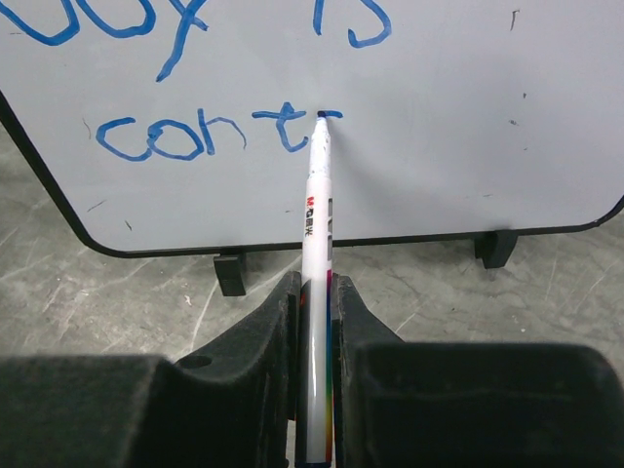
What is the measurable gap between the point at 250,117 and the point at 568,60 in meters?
0.13

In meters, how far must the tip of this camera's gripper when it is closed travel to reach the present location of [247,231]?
0.09

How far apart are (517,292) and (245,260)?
0.585 ft

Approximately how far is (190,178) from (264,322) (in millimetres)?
114

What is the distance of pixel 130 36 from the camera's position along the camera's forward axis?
14.4 cm

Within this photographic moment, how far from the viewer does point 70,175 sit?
18.9 centimetres

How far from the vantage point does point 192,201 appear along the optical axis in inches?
8.12

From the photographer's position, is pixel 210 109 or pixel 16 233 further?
pixel 16 233

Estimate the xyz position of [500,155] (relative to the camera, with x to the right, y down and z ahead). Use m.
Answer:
(0.089, -0.037, 0.194)

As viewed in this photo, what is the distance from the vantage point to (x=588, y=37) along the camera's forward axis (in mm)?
151

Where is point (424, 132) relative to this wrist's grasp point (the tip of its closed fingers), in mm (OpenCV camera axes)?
(46, -62, 31)

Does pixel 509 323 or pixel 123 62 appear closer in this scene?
pixel 123 62

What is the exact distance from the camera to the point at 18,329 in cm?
25.2

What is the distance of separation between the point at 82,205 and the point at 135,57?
8.6 centimetres

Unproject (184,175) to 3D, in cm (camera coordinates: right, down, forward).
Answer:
(-5.7, -2.6, 19.3)

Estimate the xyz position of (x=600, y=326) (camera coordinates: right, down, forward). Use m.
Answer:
(0.197, 0.063, 0.277)

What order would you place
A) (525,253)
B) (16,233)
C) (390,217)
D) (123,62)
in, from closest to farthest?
(123,62)
(390,217)
(16,233)
(525,253)

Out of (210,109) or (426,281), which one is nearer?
(210,109)

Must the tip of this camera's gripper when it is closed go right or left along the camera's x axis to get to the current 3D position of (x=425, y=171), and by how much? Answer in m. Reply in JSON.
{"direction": "right", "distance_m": 0.051}

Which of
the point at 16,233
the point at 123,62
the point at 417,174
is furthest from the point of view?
the point at 16,233

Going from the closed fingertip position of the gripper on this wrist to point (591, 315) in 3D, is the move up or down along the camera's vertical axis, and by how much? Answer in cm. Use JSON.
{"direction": "down", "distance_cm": 3.8}

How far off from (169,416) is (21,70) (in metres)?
0.17

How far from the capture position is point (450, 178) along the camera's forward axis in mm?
204

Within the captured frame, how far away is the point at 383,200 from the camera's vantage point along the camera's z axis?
0.21 meters

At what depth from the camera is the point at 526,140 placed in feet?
0.62

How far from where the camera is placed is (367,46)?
0.15m
